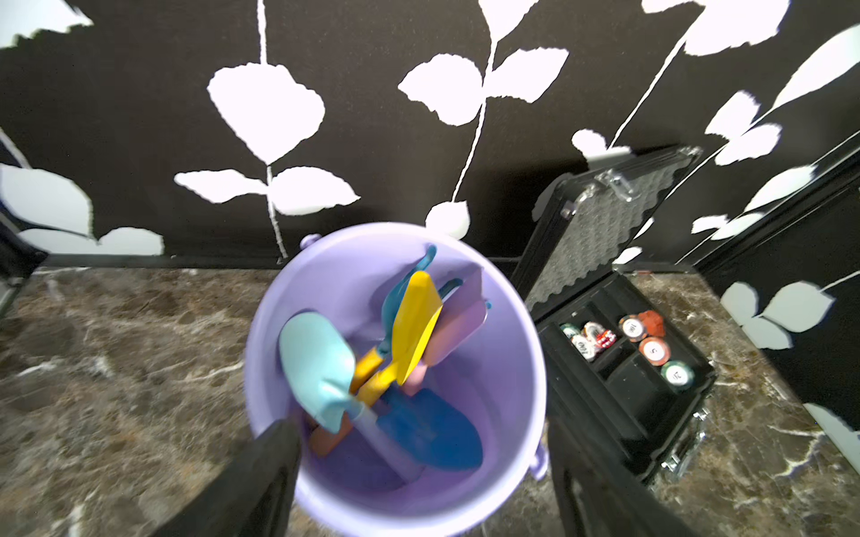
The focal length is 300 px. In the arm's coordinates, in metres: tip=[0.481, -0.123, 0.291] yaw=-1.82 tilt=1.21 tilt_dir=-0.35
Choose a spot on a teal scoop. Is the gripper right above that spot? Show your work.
Teal scoop: at (316, 363)
Where the gripper would land: (357, 508)
Gap right in the picture ≈ -0.052 m
Gap up in the picture ≈ 0.074 m
Picture right, in the arm's axes = (cos(yaw), sin(yaw)) = (cos(-1.82), sin(-1.82)) = (-0.247, -0.969)
Picture up, in the arm's axes = (-sin(yaw), cos(yaw)) = (0.969, -0.247)
Move = gap right × picture right + gap up × picture up = -0.052 × (-0.247, -0.969) + 0.074 × (0.969, -0.247) = (0.085, 0.032) m
Goal = tip + move = (0.481, -0.123) + (0.085, 0.032) = (0.566, -0.091) m
Distance to move = √(0.085² + 0.032²) = 0.091 m
Lined up (within 0.02 m)? 0.091 ≥ 0.02, so no
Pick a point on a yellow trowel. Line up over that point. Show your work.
Yellow trowel: at (413, 320)
Where the gripper would land: (357, 508)
Gap right in the picture ≈ 0.021 m
Gap up in the picture ≈ 0.109 m
Picture right, in the arm's axes = (cos(yaw), sin(yaw)) = (cos(-1.82), sin(-1.82)) = (-0.247, -0.969)
Picture up, in the arm's axes = (-sin(yaw), cos(yaw)) = (0.969, -0.247)
Move = gap right × picture right + gap up × picture up = 0.021 × (-0.247, -0.969) + 0.109 × (0.969, -0.247) = (0.100, -0.047) m
Goal = tip + move = (0.481, -0.123) + (0.100, -0.047) = (0.581, -0.170) m
Distance to move = √(0.100² + (-0.047)²) = 0.110 m
Lined up before moving (within 0.02 m)? 0.110 ≥ 0.02, so no
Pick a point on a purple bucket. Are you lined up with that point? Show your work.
Purple bucket: at (253, 367)
Where the gripper would land: (357, 508)
Gap right in the picture ≈ -0.082 m
Gap up in the picture ≈ 0.049 m
Picture right, in the arm's axes = (cos(yaw), sin(yaw)) = (cos(-1.82), sin(-1.82)) = (-0.247, -0.969)
Picture up, in the arm's axes = (-sin(yaw), cos(yaw)) = (0.969, -0.247)
Move = gap right × picture right + gap up × picture up = -0.082 × (-0.247, -0.969) + 0.049 × (0.969, -0.247) = (0.068, 0.067) m
Goal = tip + move = (0.481, -0.123) + (0.068, 0.067) = (0.549, -0.056) m
Distance to move = √(0.068² + 0.067²) = 0.095 m
Lined up (within 0.02 m)? 0.095 ≥ 0.02, so no
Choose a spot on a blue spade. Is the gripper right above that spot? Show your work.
Blue spade: at (433, 432)
Where the gripper would land: (357, 508)
Gap right in the picture ≈ 0.046 m
Gap up in the picture ≈ 0.038 m
Picture right, in the arm's axes = (cos(yaw), sin(yaw)) = (cos(-1.82), sin(-1.82)) = (-0.247, -0.969)
Picture up, in the arm's axes = (-sin(yaw), cos(yaw)) = (0.969, -0.247)
Move = gap right × picture right + gap up × picture up = 0.046 × (-0.247, -0.969) + 0.038 × (0.969, -0.247) = (0.025, -0.054) m
Goal = tip + move = (0.481, -0.123) + (0.025, -0.054) = (0.506, -0.177) m
Distance to move = √(0.025² + (-0.054)²) = 0.060 m
Lined up (within 0.02 m)? 0.060 ≥ 0.02, so no
